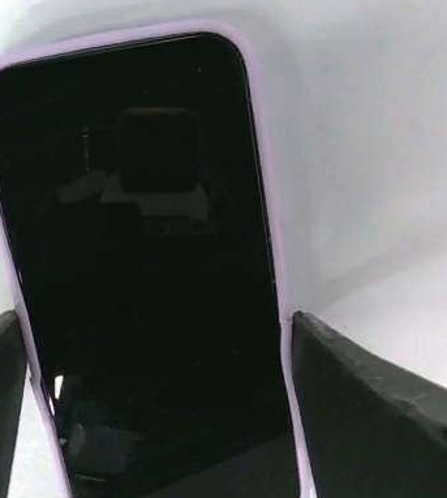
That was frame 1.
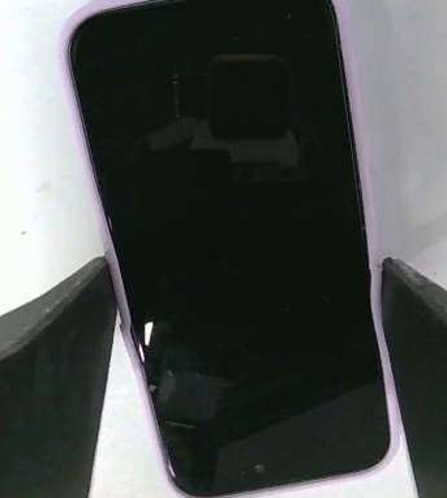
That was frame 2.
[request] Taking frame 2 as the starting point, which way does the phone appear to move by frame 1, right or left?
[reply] left
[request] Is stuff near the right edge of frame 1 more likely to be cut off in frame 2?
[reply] yes
